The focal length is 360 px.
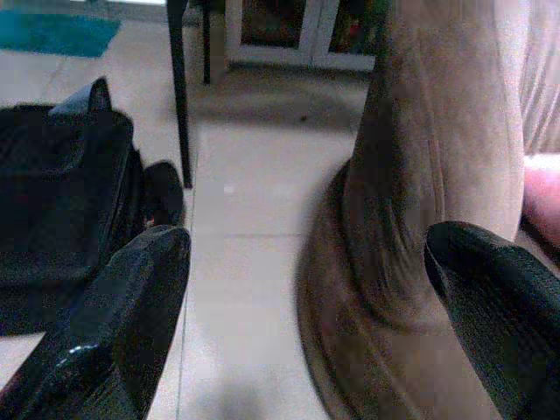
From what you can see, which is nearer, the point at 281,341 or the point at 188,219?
the point at 281,341

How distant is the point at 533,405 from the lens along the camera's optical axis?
7.1cm

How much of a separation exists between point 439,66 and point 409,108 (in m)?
0.047

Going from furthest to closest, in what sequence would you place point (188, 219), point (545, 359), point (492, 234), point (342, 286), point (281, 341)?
point (188, 219) → point (281, 341) → point (342, 286) → point (492, 234) → point (545, 359)

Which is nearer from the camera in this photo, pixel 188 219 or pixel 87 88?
pixel 87 88

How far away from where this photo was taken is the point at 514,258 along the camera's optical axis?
0.073 metres

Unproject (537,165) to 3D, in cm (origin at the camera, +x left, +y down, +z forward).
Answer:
(-41.1, -6.4, 56.4)

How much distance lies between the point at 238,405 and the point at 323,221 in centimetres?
39.5

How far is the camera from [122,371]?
0.197ft

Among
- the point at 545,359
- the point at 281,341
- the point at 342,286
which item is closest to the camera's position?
the point at 545,359

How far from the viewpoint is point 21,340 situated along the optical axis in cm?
70.9

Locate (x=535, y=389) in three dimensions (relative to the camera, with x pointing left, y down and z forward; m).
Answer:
(-0.049, 0.035, 0.069)

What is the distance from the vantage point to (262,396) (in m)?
0.702

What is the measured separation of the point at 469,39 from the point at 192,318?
27.91 inches

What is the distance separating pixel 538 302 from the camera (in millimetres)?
63

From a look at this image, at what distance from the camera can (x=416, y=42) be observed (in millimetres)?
362

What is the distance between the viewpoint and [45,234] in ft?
2.025

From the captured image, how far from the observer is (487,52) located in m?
0.342

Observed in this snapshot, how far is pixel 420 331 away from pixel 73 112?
85.2 centimetres

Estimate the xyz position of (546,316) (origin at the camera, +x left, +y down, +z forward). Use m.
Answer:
(-0.047, 0.020, 0.063)

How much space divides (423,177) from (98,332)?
1.051 feet

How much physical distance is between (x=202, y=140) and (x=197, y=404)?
2.546 ft

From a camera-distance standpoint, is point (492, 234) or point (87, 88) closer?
point (492, 234)
